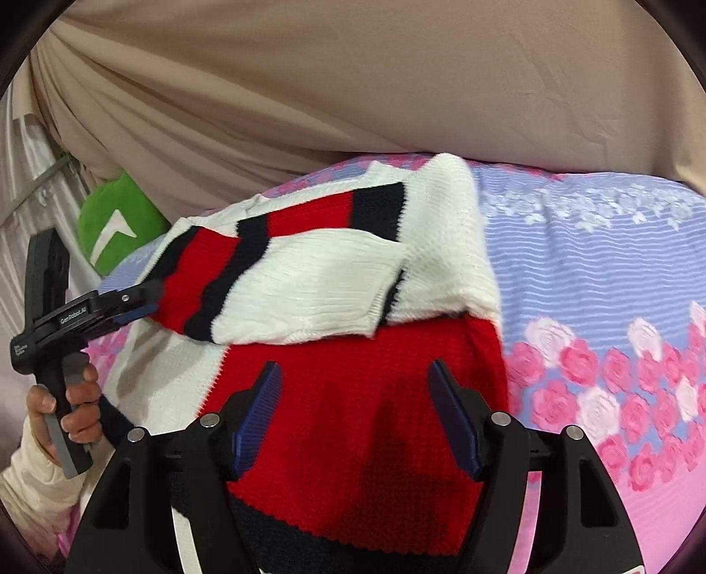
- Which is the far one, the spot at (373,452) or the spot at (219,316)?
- The spot at (219,316)
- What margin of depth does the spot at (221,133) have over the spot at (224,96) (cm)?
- 7.4 cm
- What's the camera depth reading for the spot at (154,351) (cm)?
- 23.8 cm
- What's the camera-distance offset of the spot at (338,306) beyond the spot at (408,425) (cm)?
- 5.3 cm
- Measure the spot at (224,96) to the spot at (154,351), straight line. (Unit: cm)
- 32.8 cm
